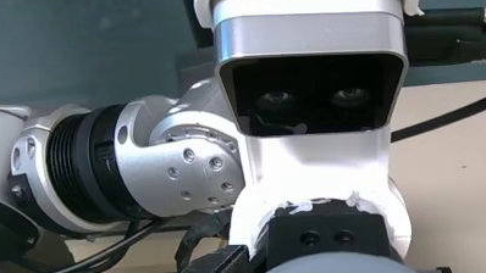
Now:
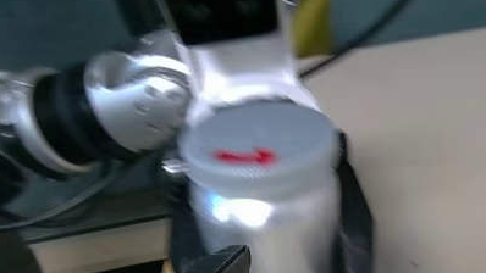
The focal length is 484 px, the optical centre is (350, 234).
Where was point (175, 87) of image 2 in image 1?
[220, 152]
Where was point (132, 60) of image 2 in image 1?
[176, 112]
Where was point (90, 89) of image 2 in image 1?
[119, 144]
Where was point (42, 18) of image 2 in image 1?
[113, 19]
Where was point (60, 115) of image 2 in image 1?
[79, 170]
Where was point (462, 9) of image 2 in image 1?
out of view
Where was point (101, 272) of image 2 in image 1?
out of view
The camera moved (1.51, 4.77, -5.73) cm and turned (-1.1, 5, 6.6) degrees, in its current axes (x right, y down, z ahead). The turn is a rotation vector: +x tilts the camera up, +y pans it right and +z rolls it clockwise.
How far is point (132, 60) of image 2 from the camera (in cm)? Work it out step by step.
In image 1: (176, 112)
Lens distortion: small
Without the rotation = (176, 112) rotated by (1.1, -5, -6.6) degrees = (112, 122)
Parallax in y = 122 − 60 = 62 px
Pixels from centre = 122 − 234 = -112 px
Depth = (focal length × move down − pixels from centre × move ahead) / parallax = (484 × 4.77 − (-112) × (-5.73)) / 62 = (2308.68 − 641.76) / 62 = 1666.92 / 62 = 26.9 cm
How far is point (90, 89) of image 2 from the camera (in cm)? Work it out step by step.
In image 1: (119, 144)
Lens distortion: small
Without the rotation = (119, 144) rotated by (1.1, -5, -6.6) degrees = (54, 161)
Parallax in y = 161 − 89 = 72 px
Pixels from centre = 161 − 234 = -73 px
Depth = (focal length × move down − pixels from centre × move ahead) / parallax = (484 × 4.77 − (-73) × (-5.73)) / 72 = (2308.68 − 418.29) / 72 = 1890.39 / 72 = 26.3 cm
